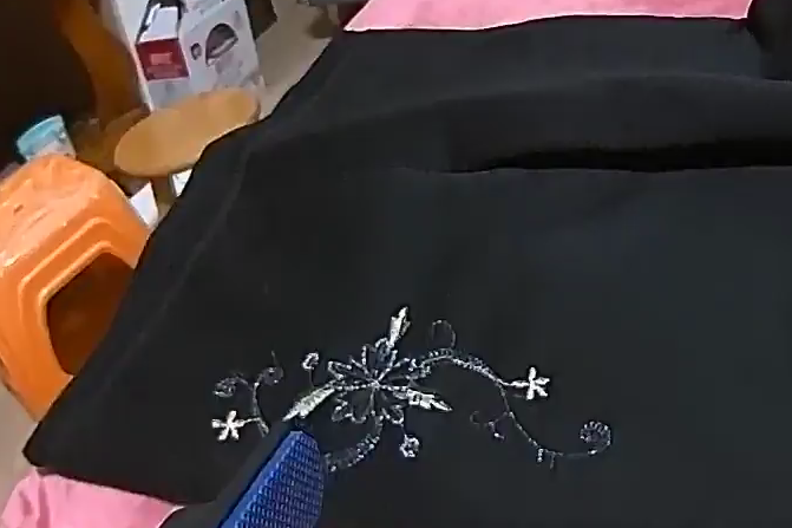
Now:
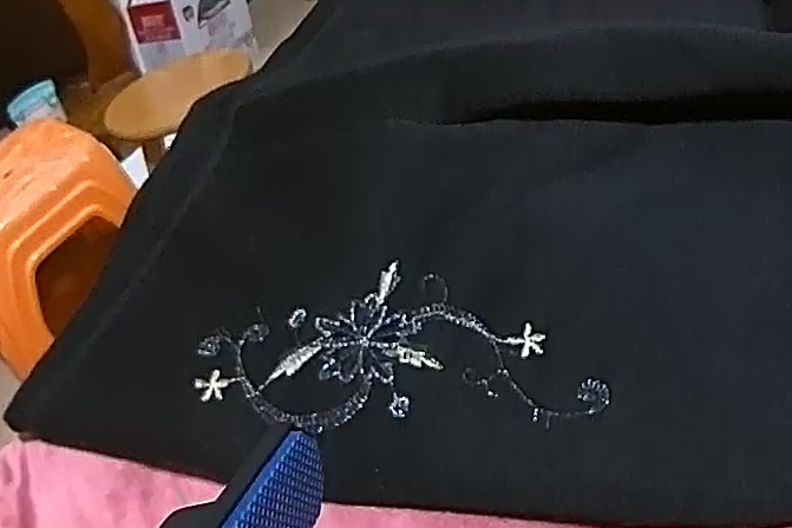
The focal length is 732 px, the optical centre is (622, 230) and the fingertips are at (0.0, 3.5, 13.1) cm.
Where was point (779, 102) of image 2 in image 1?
[776, 149]
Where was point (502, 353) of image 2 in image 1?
[508, 396]
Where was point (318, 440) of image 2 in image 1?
[322, 456]
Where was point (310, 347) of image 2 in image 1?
[323, 390]
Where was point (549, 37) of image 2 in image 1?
[552, 87]
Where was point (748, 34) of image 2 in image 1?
[746, 83]
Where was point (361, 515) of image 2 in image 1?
out of view
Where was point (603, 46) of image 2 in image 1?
[604, 96]
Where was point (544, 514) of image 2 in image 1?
out of view
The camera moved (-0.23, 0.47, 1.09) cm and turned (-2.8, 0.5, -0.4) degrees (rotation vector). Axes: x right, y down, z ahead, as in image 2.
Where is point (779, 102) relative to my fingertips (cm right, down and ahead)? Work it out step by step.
Same point in image 1: (776, 149)
Lens distortion: too large to triangulate
Depth by eye ≈ 33.8 cm
Right of the camera ≈ 7.5 cm
Down from the camera ≈ -6.1 cm
Offset = (right, down, depth) − fingertips = (7.5, -6.1, 33.8) − (0.0, 3.5, 13.1) = (7.5, -9.6, 20.7) cm
Between the fingers? no
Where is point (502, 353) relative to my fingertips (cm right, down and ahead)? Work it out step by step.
Same point in image 1: (508, 396)
Lens distortion: small
With the camera's turn undone = (508, 396) rotated by (2.8, -0.5, 0.4) degrees = (502, 358)
Shift in y = 358 − 353 = 5 px, too small to triangulate
Depth by eye ≈ 25.0 cm
Right of the camera = (x − centre x) × depth / focal length = (502 − 622) × 25.0 / 732 = -4.1 cm
Down from the camera = (y − centre y) × depth / focal length = (353 − 230) × 25.0 / 732 = 4.2 cm
Offset = (right, down, depth) − fingertips = (-4.1, 4.2, 25.0) − (0.0, 3.5, 13.1) = (-4.1, 0.7, 11.9) cm
Between the fingers? no
